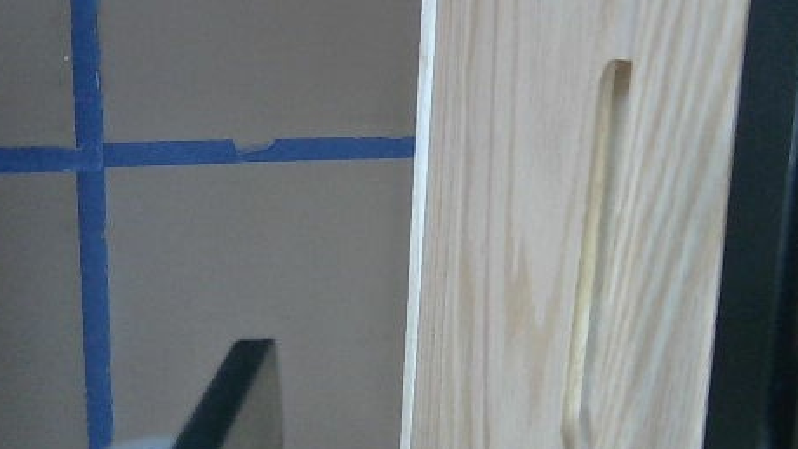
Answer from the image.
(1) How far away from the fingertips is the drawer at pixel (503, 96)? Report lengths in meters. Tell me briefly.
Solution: About 0.138 m from the drawer at pixel (503, 96).
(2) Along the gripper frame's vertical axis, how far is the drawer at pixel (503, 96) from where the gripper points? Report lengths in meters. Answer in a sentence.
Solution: It's 0.036 m up.
